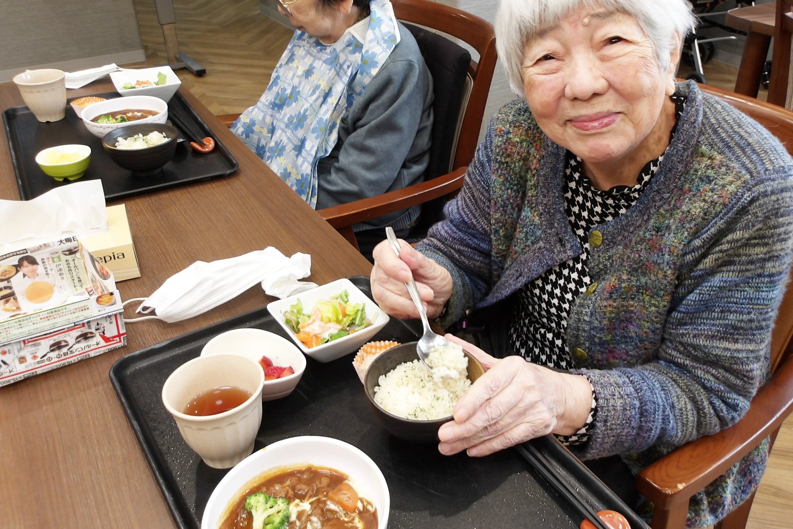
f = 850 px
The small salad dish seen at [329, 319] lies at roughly 89.4 cm from the camera.
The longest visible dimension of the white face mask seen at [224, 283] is 21.2 cm.
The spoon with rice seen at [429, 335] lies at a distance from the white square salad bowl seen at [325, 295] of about 14.0 cm.
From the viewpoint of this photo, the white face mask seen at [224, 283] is 94.8 cm away.
